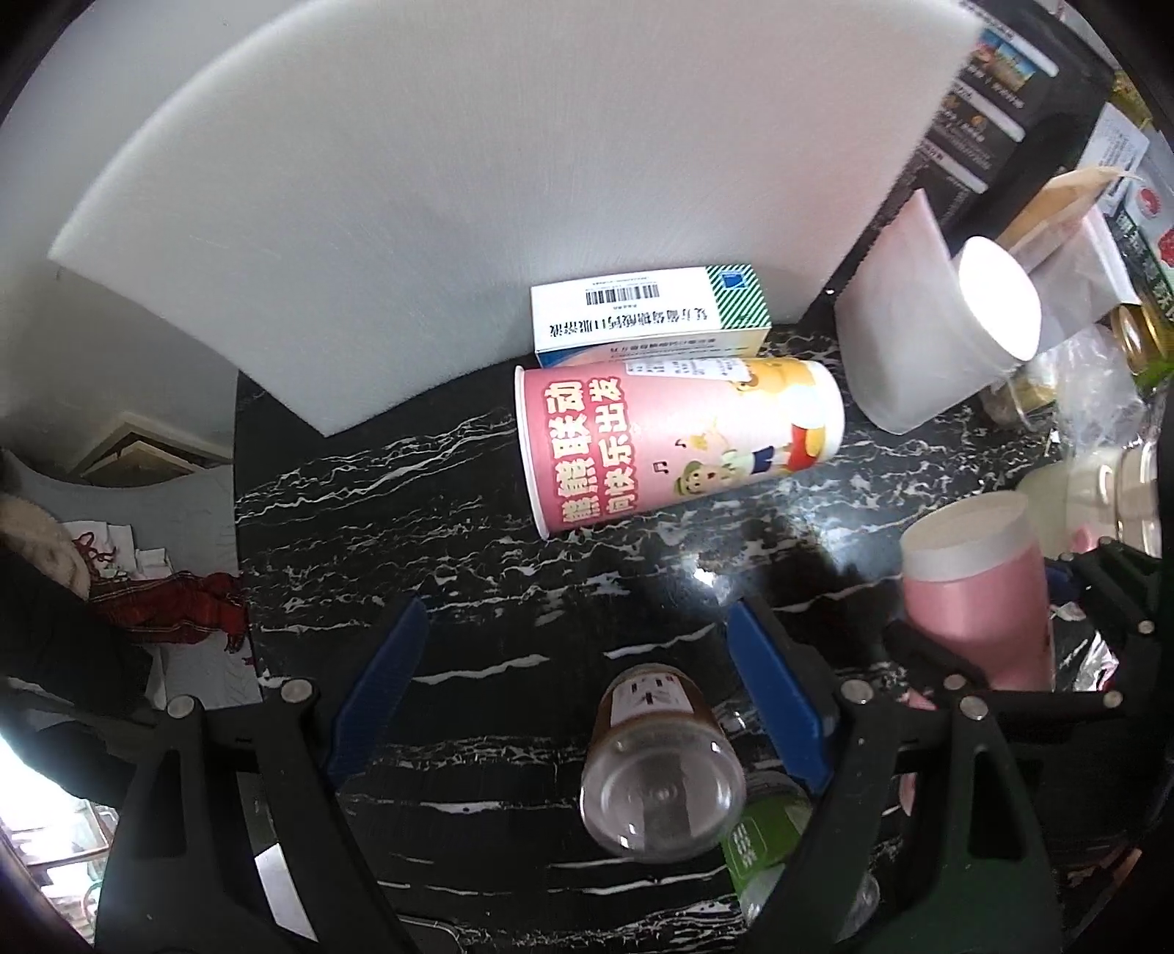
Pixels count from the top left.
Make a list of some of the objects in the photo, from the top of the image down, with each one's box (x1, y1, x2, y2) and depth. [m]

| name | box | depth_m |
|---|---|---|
| pink paper cup | [515, 358, 844, 539] | 0.197 |
| clear plastic jar | [580, 665, 745, 862] | 0.128 |

